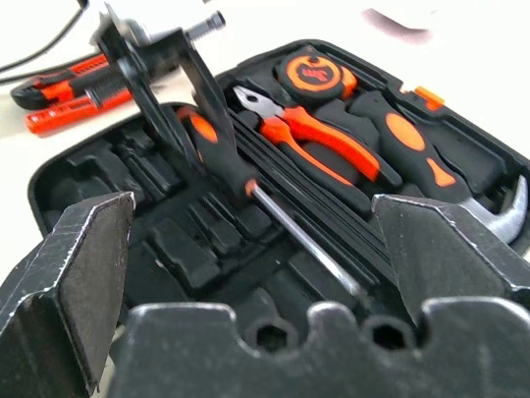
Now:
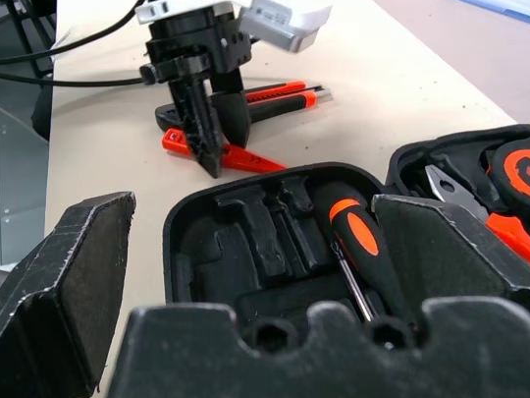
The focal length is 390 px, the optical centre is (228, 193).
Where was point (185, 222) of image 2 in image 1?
[49, 188]
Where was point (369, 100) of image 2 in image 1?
hidden
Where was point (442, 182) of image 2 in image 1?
[248, 97]
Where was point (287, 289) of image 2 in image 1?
[151, 212]
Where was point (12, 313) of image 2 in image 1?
on the gripper
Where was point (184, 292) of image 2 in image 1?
hidden
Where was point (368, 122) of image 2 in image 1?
hidden
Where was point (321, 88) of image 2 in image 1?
hidden
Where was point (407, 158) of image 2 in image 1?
[220, 86]
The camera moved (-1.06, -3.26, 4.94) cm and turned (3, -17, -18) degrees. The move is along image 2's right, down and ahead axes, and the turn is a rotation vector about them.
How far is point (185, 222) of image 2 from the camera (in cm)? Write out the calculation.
In image 1: (49, 188)
Lens distortion: small
Corrected for the turn = (49, 188) rotated by (-3, 17, 18) degrees = (180, 174)
Disparity in y = 174 - 222 = -48 px
Pixels from centre = 174 - 193 = -19 px
Depth = (focal length * move down - pixels from centre * move ahead) / disparity = (390 * (-3.26) - (-19) * 4.94) / (-48) = (-1271.4 - (-93.86)) / (-48) = -1177.54 / (-48) = 24.5 cm
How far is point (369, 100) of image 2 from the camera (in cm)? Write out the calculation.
In image 1: hidden, so can't triangulate
Depth by eye ≈ 37.3 cm
